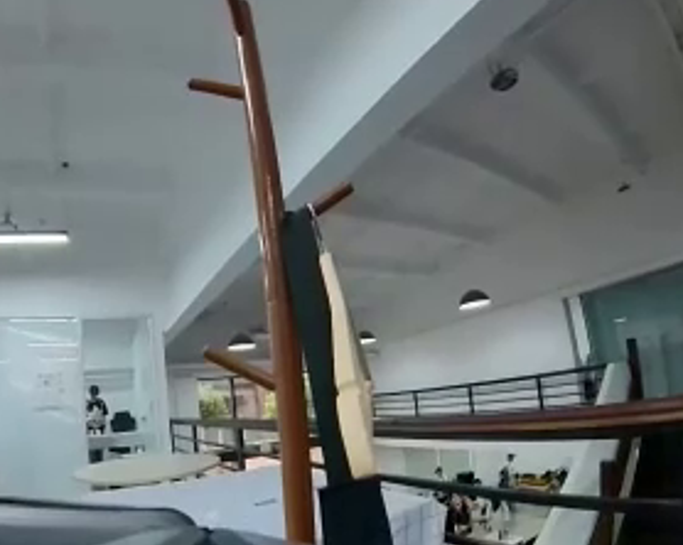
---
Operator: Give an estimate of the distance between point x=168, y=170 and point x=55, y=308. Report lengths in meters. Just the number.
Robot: 2.13
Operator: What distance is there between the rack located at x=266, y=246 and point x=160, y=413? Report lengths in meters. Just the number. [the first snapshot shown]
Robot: 4.29
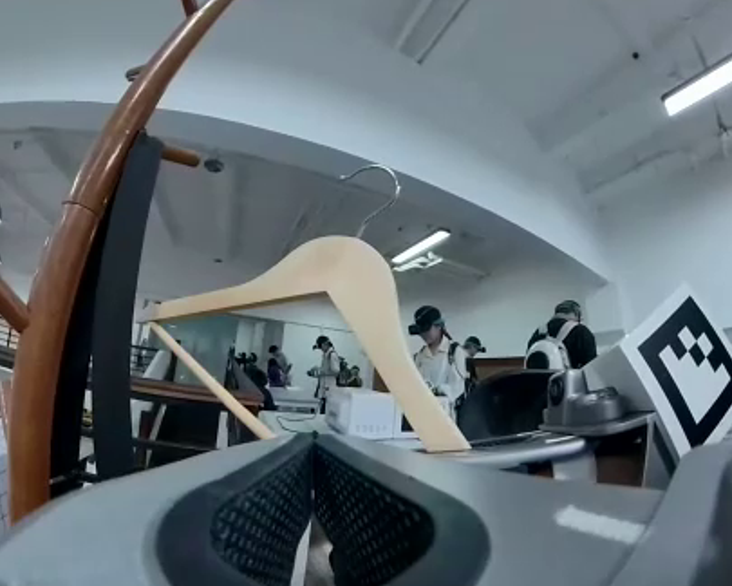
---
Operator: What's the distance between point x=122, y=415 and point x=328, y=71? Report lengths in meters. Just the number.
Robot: 1.97
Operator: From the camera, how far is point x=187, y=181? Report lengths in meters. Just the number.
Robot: 3.08
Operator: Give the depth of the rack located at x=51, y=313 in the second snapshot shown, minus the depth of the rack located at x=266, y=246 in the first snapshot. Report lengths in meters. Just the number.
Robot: -0.30
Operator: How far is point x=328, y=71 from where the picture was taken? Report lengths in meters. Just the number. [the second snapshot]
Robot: 1.44
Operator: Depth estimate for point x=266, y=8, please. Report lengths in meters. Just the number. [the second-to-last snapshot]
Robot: 2.23
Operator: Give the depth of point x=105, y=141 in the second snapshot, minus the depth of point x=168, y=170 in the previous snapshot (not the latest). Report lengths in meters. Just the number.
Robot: -3.55
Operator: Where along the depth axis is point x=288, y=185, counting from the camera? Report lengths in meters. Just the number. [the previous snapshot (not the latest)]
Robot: 1.98
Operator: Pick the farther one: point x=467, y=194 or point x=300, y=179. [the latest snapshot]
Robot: point x=300, y=179
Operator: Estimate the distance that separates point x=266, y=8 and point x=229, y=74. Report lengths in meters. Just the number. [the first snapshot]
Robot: 0.59
